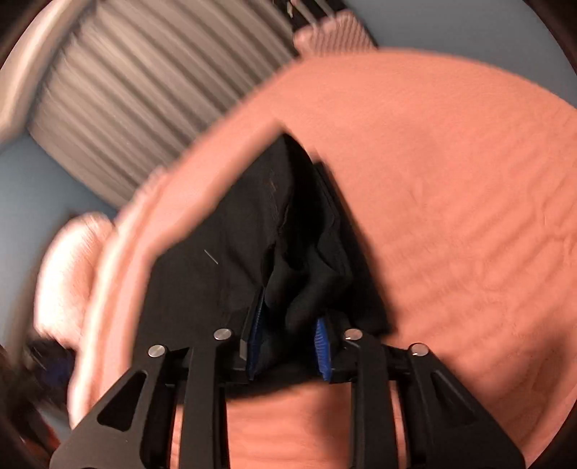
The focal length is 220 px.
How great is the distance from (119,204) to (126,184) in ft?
0.920

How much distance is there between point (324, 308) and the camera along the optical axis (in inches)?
3.90

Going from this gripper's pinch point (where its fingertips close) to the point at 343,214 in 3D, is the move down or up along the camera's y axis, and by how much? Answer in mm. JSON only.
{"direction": "up", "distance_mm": 53}

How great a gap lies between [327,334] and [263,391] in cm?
8.6

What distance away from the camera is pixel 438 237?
0.378 ft

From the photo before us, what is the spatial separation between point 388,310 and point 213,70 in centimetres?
166.3

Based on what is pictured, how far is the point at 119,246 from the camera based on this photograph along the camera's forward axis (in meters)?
0.772

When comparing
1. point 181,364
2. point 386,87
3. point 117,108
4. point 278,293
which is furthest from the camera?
point 117,108

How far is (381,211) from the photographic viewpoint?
0.154m

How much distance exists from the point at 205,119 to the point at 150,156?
0.563m

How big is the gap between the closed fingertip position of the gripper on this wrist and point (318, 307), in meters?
0.033

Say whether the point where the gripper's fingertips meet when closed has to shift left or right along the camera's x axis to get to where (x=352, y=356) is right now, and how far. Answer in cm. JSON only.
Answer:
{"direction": "right", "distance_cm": 2.2}

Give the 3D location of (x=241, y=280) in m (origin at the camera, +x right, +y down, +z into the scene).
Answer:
(-0.039, 0.038, 0.182)

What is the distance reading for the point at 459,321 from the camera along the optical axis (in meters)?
0.083

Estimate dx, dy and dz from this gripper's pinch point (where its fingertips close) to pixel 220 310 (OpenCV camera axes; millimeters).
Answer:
(-60, 29, 52)

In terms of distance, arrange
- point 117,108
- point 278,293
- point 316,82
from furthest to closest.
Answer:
point 117,108
point 316,82
point 278,293

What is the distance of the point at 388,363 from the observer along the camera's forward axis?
63 millimetres

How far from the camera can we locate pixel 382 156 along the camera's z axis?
7.29 inches

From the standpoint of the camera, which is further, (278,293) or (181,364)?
(278,293)

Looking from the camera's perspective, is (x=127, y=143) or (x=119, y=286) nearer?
(x=119, y=286)

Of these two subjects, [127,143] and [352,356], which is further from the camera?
[127,143]

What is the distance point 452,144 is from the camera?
0.138m

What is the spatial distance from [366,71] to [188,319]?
0.513 m

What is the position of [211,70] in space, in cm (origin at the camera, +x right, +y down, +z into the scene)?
(-51.8, -112.7, 114.9)

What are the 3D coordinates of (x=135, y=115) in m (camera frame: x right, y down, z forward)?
(-1.167, -0.925, 1.228)

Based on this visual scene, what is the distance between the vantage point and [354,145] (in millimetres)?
220

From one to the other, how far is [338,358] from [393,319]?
58 mm
